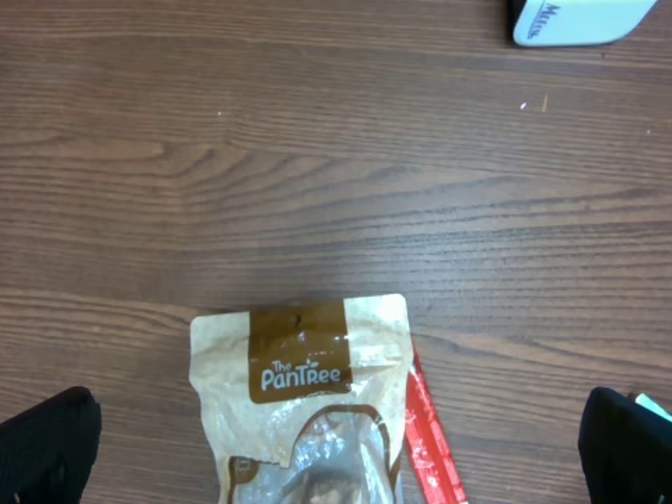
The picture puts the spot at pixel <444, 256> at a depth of 0.338 m.
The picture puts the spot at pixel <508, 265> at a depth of 0.336 m.
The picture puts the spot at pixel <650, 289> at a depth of 0.332 m.
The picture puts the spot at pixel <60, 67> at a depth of 0.360 m.
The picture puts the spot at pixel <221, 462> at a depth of 0.321 m.
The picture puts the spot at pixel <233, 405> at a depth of 0.306 m.
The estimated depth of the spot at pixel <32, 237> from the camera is 0.346 m.
